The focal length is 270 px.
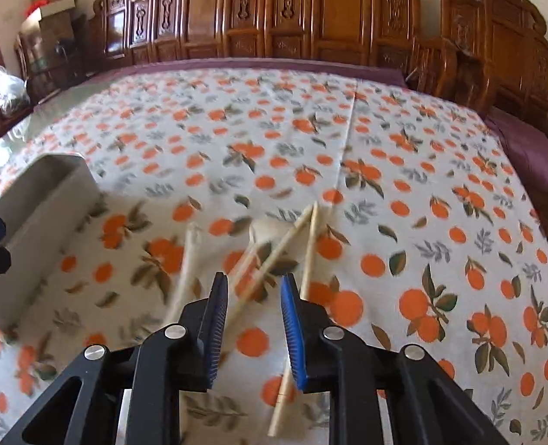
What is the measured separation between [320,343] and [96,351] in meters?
0.067

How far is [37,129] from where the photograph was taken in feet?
1.550

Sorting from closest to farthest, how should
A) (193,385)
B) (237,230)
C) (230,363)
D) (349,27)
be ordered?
(193,385) < (230,363) < (237,230) < (349,27)

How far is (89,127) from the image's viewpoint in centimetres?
41.1

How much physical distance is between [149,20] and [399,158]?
1637mm

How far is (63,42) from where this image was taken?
106.3cm

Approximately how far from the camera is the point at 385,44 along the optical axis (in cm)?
89.0

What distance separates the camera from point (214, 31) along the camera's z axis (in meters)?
1.079

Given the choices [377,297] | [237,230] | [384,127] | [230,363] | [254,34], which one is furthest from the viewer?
[254,34]

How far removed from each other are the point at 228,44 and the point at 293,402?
1.410 m

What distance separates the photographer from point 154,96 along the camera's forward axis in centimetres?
48.3

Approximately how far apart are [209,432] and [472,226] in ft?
0.958

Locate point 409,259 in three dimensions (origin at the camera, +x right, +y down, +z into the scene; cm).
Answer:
(11.4, 3.1, 20.3)

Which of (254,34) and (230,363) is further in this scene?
(254,34)

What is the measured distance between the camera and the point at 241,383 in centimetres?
14.3

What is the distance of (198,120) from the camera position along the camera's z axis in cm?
37.9

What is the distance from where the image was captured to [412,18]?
2.549 feet

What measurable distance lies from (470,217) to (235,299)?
252mm

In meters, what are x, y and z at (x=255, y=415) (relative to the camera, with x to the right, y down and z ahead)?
(-0.008, 0.115, 0.129)

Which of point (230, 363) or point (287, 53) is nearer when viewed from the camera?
point (230, 363)

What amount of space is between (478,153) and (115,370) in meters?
0.479

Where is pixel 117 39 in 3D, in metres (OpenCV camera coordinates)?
(-1.009, -1.218, 1.230)

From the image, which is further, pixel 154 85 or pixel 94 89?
pixel 94 89
